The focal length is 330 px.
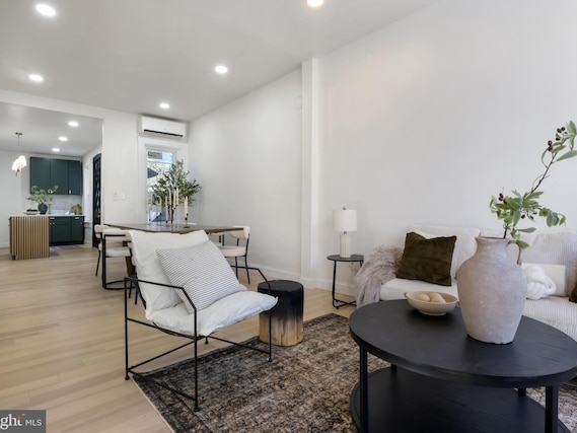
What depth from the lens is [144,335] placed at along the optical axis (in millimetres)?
2654

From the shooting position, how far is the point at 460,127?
288 cm

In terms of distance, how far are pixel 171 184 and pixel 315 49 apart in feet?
12.2

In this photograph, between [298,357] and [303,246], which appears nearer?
[298,357]

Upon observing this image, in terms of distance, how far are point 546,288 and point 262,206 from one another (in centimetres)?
373

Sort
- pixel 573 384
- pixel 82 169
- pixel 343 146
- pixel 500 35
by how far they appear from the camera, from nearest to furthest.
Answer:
pixel 573 384, pixel 500 35, pixel 343 146, pixel 82 169

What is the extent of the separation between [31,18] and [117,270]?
11.7 ft

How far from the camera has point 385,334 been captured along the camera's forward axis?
1.37 m

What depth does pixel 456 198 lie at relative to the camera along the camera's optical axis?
9.50 ft

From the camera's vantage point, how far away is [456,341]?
1304 millimetres

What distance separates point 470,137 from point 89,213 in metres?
9.63

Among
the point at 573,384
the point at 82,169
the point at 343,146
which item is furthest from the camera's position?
the point at 82,169

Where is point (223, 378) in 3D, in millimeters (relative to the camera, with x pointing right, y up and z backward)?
(-378, -951, -1955)

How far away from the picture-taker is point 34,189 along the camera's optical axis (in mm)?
9047

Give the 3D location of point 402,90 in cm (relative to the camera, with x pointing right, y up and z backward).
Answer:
(115, 127, -330)

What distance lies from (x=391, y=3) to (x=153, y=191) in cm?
538

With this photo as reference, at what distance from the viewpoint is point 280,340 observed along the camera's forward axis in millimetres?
2418

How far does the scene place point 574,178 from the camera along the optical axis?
230cm

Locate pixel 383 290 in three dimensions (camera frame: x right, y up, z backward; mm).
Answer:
(764, -591, -2617)

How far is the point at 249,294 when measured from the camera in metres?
2.12

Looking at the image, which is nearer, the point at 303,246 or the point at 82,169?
the point at 303,246

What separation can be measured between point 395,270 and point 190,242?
1.70 meters

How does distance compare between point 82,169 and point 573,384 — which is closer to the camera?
point 573,384
